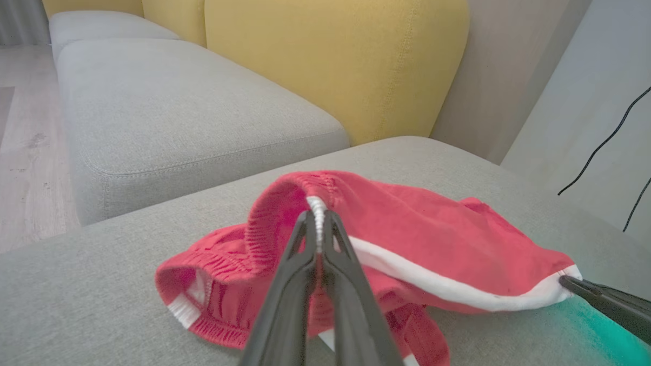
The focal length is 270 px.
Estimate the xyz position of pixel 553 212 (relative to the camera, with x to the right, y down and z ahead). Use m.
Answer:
(0.352, 0.046, 0.403)

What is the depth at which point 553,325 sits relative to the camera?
0.231 metres

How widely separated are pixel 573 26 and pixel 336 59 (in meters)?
0.660

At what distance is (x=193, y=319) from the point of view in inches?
6.56

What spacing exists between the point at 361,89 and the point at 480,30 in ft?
1.240

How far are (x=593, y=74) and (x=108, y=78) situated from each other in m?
1.330

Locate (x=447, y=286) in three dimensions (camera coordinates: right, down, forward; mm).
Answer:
(60, 51, 129)

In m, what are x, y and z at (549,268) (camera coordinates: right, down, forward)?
(0.214, 0.081, 0.245)

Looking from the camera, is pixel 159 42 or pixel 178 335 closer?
pixel 178 335

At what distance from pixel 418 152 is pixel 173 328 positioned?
478mm

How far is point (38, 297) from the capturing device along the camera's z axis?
0.173 meters

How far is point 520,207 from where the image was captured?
0.391 meters

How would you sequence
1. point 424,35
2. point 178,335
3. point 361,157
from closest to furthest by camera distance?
1. point 178,335
2. point 361,157
3. point 424,35

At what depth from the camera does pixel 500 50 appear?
711mm

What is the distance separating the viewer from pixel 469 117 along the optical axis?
31.80 inches

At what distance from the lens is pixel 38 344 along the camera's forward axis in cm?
14.6

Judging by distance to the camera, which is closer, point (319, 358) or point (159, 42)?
point (319, 358)

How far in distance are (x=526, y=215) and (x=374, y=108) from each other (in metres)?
0.418

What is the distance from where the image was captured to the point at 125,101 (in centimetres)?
52.5

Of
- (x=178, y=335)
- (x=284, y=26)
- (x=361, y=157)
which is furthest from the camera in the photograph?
(x=284, y=26)

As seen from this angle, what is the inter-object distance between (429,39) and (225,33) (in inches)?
35.41

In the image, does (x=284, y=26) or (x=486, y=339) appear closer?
(x=486, y=339)

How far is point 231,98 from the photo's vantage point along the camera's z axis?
61.1cm
